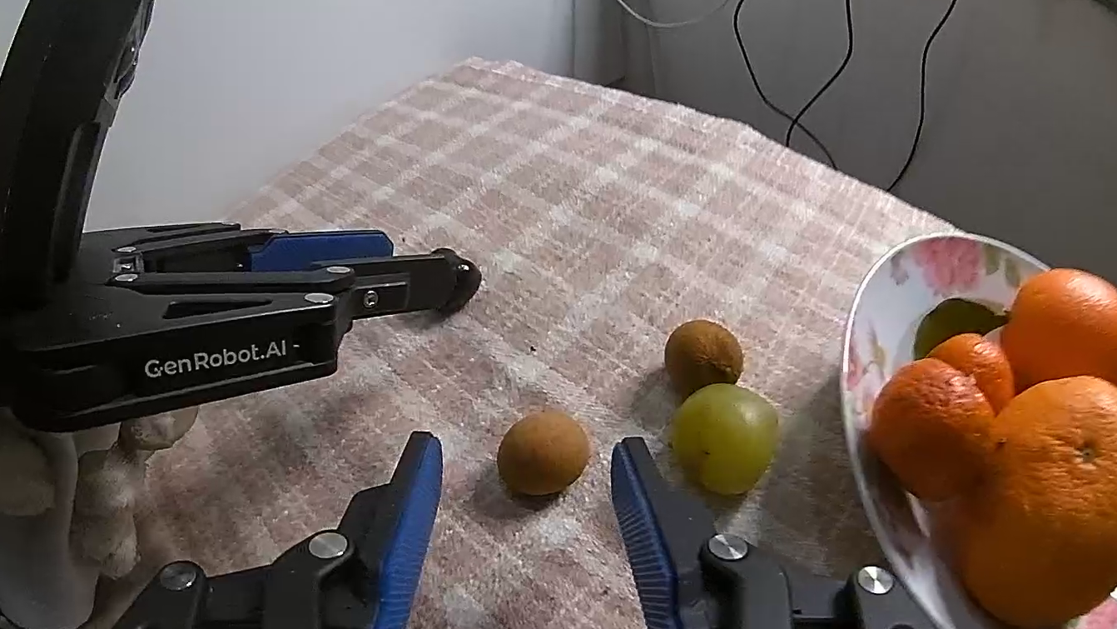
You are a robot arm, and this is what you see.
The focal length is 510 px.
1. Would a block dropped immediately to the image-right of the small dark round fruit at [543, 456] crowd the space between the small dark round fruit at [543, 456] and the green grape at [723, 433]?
Yes
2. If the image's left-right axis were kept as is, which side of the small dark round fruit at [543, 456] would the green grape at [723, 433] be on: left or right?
Right
